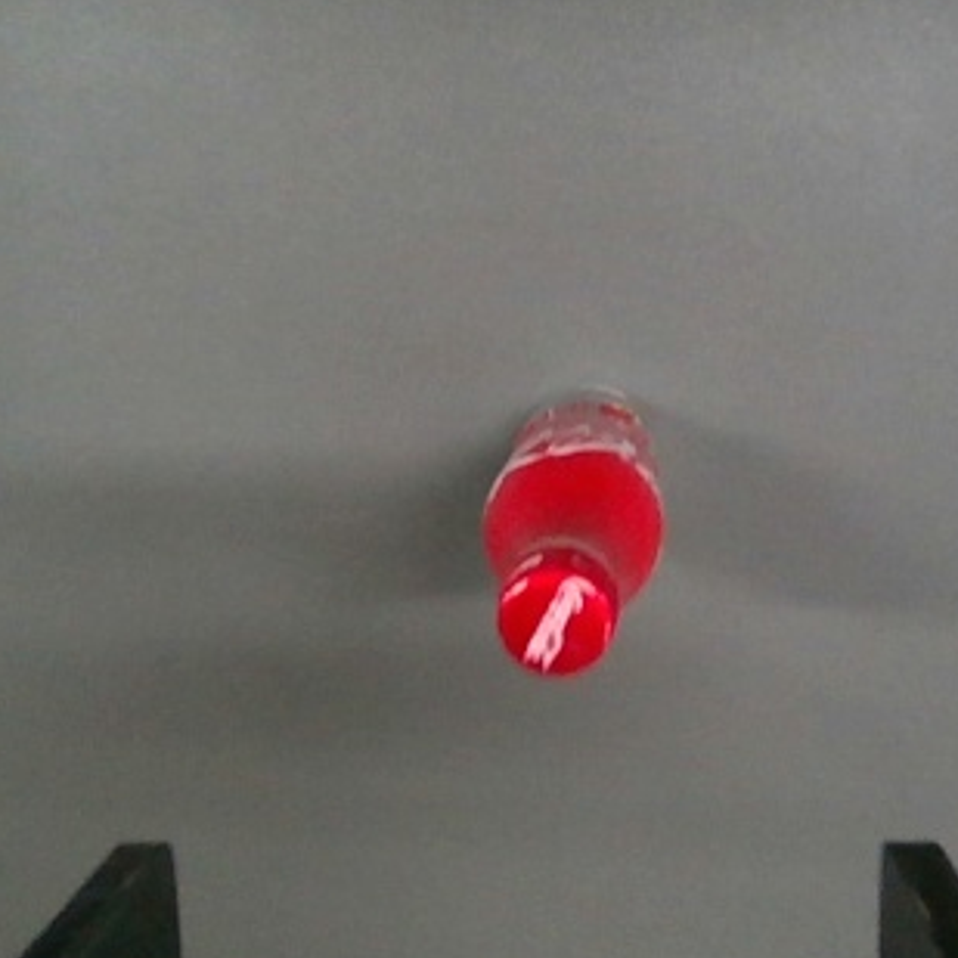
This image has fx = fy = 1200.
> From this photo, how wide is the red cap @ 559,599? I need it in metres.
0.027 m
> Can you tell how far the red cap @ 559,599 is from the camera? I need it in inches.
10.5 in
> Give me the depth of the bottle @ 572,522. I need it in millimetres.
298 mm
